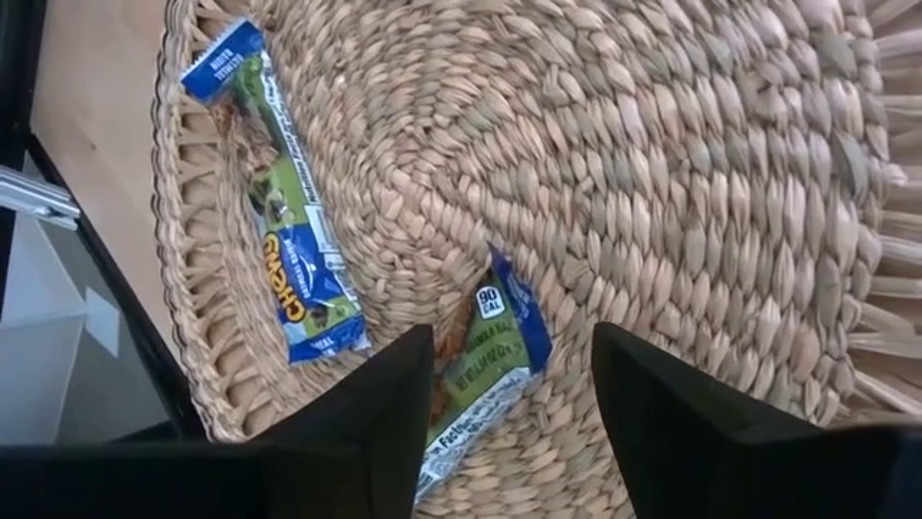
Q1. Which way is the green-and-blue granola bar seen at (489,362) from the fingertips, left or right, and how far?
A1. 6mm to the left

Q2. Does the hand have to go higher or lower in its camera image to point at the green-and-blue granola bar seen at (489,362)?
A. up
B. down
A2. B.

Q3. What is the remaining forward travel for the fingers to reach the green-and-blue granola bar seen at (489,362)?
A3. 13mm

